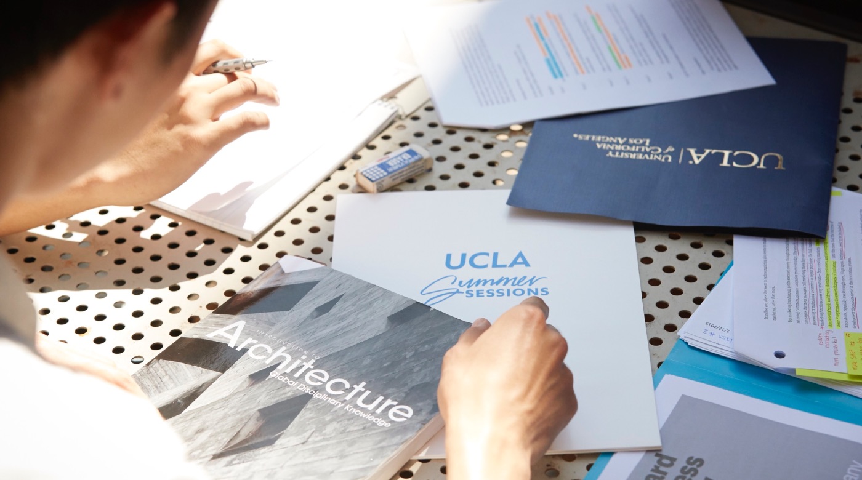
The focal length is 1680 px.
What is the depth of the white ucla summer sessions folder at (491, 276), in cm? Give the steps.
Endpoints: (332, 266), (638, 266)
Physical span ~ 22.7 cm
Span in the image = 638 - 332 = 306 px
Depth = focal length * physical span / span in the image = 1680 * 22.7 / 306 = 124.6 cm
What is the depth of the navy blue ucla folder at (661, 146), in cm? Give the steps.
Endpoints: (533, 125), (835, 148)
Physical span ~ 24.0 cm
Span in the image = sqrt((835 - 533)**2 + (148 - 125)**2) = 303 px
Depth = focal length * physical span / span in the image = 1680 * 24.0 / 303 = 133.1 cm
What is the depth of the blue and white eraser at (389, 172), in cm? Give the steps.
Endpoints: (357, 185), (429, 152)
Physical span ~ 6.2 cm
Span in the image = sqrt((429 - 357)**2 + (185 - 152)**2) = 79 px
Depth = focal length * physical span / span in the image = 1680 * 6.2 / 79 = 131.8 cm
